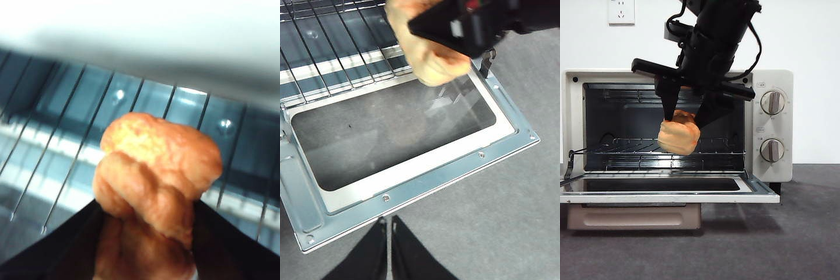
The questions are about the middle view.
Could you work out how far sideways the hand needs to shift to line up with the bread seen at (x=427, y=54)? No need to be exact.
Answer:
4cm to the right
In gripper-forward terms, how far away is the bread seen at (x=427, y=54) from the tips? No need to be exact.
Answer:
18cm
